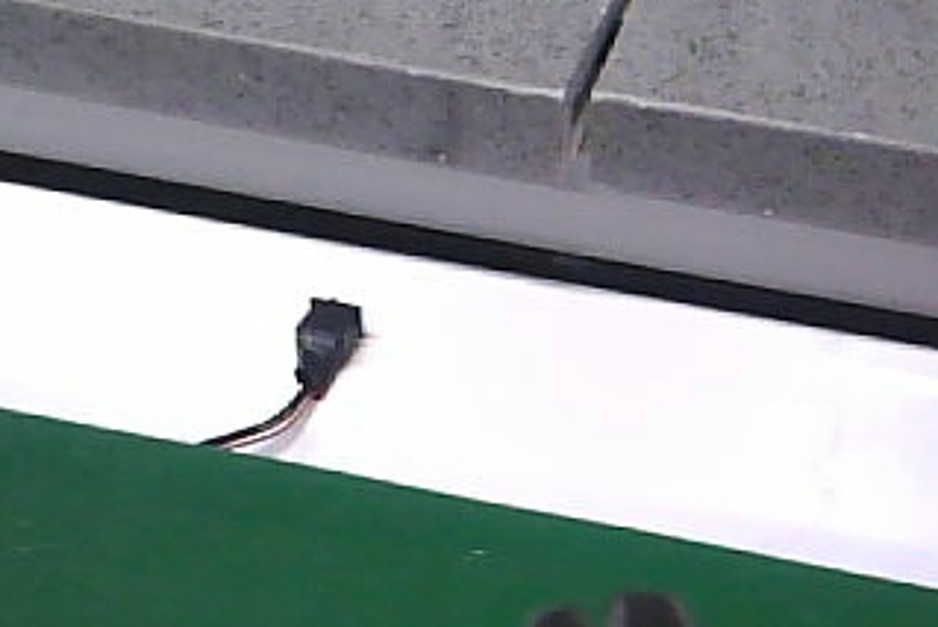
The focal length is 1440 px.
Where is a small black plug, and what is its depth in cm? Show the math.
Pixel: (327, 334)
Endpoints: (330, 301), (330, 387)
Span in the image = 387 - 301 = 86 px
Actual span ≈ 3.3 cm
Depth = focal length · actual span / span in the image = 1440 · 3.3 / 86 = 55.3 cm
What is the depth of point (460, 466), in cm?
50.5
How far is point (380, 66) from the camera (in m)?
0.518
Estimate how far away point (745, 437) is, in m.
0.520
